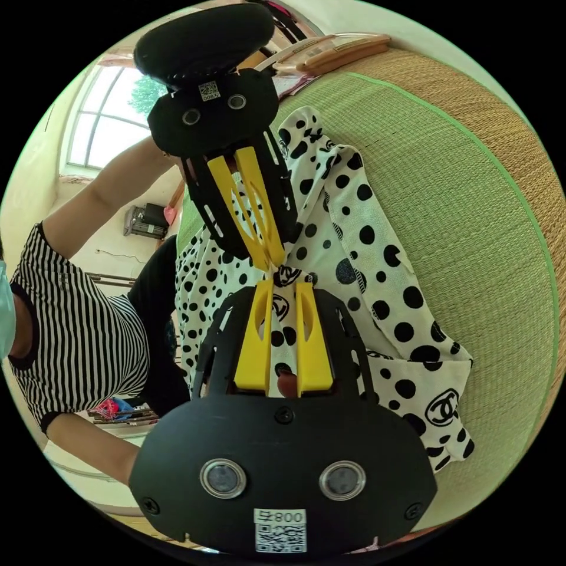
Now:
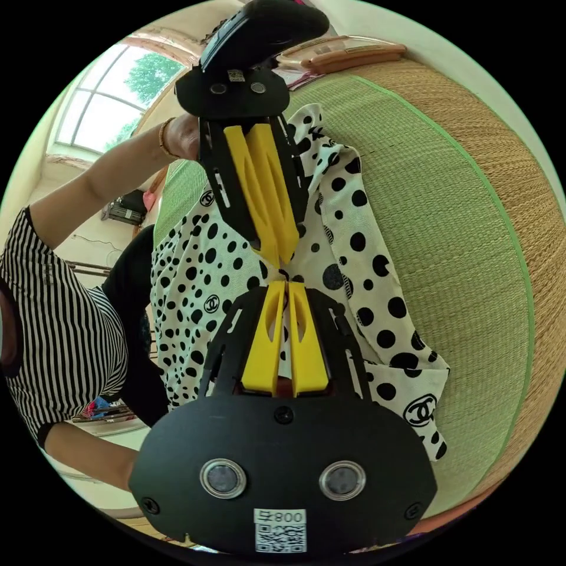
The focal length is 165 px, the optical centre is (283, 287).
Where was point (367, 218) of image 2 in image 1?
[373, 210]
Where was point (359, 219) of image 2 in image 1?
[366, 212]
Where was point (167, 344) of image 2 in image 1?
[190, 345]
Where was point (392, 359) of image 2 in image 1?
[412, 353]
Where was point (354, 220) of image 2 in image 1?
[361, 214]
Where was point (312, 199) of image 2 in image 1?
[319, 199]
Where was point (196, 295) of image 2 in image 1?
[217, 295]
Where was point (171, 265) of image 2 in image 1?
[194, 270]
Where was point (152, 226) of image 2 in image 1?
[174, 236]
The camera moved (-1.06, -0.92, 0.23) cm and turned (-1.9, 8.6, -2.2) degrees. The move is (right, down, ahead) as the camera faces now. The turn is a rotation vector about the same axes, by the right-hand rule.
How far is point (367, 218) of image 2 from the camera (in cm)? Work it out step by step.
Match in image 1: (373, 210)
Lens distortion: too large to triangulate
Depth ≈ 13.7 cm
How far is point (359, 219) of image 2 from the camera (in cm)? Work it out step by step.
Match in image 1: (366, 212)
Lens distortion: too large to triangulate
Depth ≈ 14.2 cm
